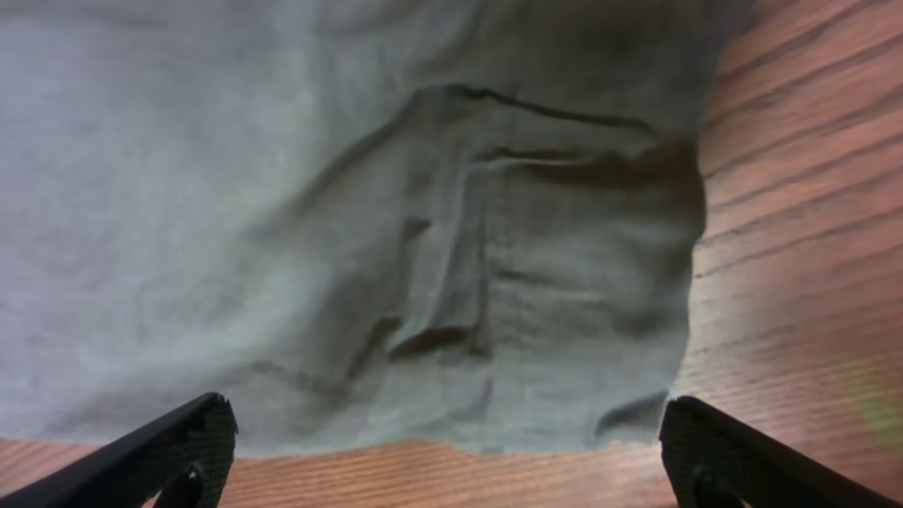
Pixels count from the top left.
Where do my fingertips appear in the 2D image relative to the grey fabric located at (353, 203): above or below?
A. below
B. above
A.
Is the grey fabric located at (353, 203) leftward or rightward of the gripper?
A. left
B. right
A.
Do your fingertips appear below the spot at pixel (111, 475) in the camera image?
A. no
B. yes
A.
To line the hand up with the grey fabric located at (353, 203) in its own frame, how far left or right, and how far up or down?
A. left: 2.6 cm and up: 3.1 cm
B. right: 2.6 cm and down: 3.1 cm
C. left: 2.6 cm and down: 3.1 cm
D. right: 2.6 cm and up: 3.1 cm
A.
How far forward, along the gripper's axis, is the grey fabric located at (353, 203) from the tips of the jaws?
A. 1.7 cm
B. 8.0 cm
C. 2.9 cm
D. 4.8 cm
D.
